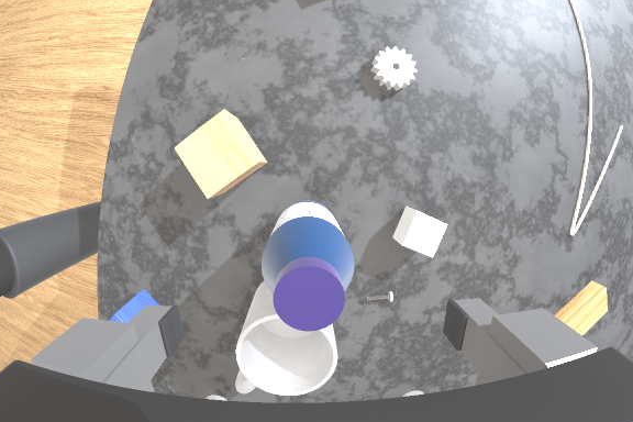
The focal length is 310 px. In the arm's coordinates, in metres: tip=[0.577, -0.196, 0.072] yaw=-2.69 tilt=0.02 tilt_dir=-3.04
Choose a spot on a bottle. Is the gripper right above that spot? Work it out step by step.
Bottle: pixel (308, 278)
Going straight down, the gripper lands at: (312, 301)
Offset right in the picture ≈ -0.001 m
Offset up in the picture ≈ 0.011 m
Picture right, in the arm's axes = (cos(yaw), sin(yaw)) = (cos(-2.69), sin(-2.69)) = (-0.900, -0.436)
Picture up, in the arm's axes = (-sin(yaw), cos(yaw)) = (0.436, -0.900)
Move = offset right × picture right + offset up × picture up = -0.001 × (-0.900, -0.436) + 0.011 × (0.436, -0.900) = (0.006, -0.009) m
Goal = tip + move = (0.577, -0.196) + (0.006, -0.009) = (0.583, -0.205) m
Length of the move = √(0.006² + (-0.009)²) = 0.011 m
Lined up (within 0.02 m)? 0.011 < 0.02, so yes
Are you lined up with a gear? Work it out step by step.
Gear: pixel (398, 64)
Going straight down, the gripper lands at: (312, 301)
Offset right in the picture ≈ 0.077 m
Offset up in the picture ≈ 0.144 m
Picture right, in the arm's axes = (cos(yaw), sin(yaw)) = (cos(-2.69), sin(-2.69)) = (-0.900, -0.436)
Picture up, in the arm's axes = (-sin(yaw), cos(yaw)) = (0.436, -0.900)
Move = offset right × picture right + offset up × picture up = 0.077 × (-0.900, -0.436) + 0.144 × (0.436, -0.900) = (-0.007, -0.163) m
Goal = tip + move = (0.577, -0.196) + (-0.007, -0.163) = (0.570, -0.359) m
Length of the move = √((-0.007)² + (-0.163)²) = 0.163 m
Lined up (within 0.02 m)? 0.163 ≥ 0.02, so no
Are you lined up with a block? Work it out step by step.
Block: pixel (419, 232)
Going straight down, the gripper lands at: (312, 301)
Offset right in the picture ≈ 0.089 m
Offset up in the picture ≈ 0.004 m
Picture right, in the arm's axes = (cos(yaw), sin(yaw)) = (cos(-2.69), sin(-2.69)) = (-0.900, -0.436)
Picture up, in the arm's axes = (-sin(yaw), cos(yaw)) = (0.436, -0.900)
Move = offset right × picture right + offset up × picture up = 0.089 × (-0.900, -0.436) + 0.004 × (0.436, -0.900) = (-0.078, -0.042) m
Goal = tip + move = (0.577, -0.196) + (-0.078, -0.042) = (0.499, -0.238) m
Length of the move = √((-0.078)² + (-0.042)²) = 0.089 m
Lined up (within 0.02 m)? 0.089 ≥ 0.02, so no
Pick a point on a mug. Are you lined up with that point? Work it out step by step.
Mug: pixel (281, 352)
Going straight down, the gripper lands at: (312, 301)
Offset right in the picture ≈ -0.026 m
Offset up in the picture ≈ -0.103 m
Picture right, in the arm's axes = (cos(yaw), sin(yaw)) = (cos(-2.69), sin(-2.69)) = (-0.900, -0.436)
Picture up, in the arm's axes = (-sin(yaw), cos(yaw)) = (0.436, -0.900)
Move = offset right × picture right + offset up × picture up = -0.026 × (-0.900, -0.436) + (-0.103) × (0.436, -0.900) = (-0.022, 0.104) m
Goal = tip + move = (0.577, -0.196) + (-0.022, 0.104) = (0.555, -0.092) m
Length of the move = √((-0.022)² + 0.104²) = 0.106 m
Lined up (within 0.02 m)? 0.106 ≥ 0.02, so no
